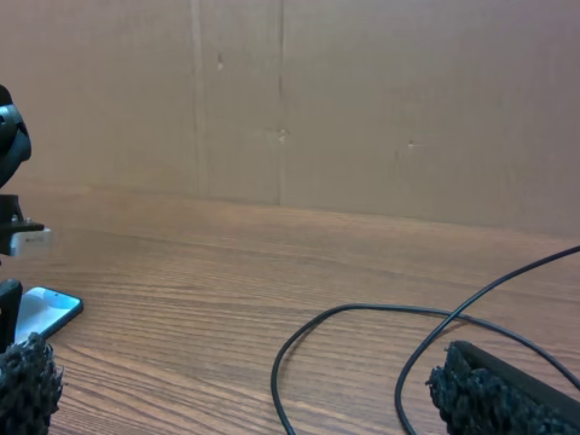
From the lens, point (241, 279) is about 45.8cm away.
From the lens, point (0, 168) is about 28.2cm away.
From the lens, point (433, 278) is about 47.2cm away.
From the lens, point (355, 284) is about 45.7cm away.
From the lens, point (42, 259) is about 48.6cm away.
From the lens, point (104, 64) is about 63.9cm away.
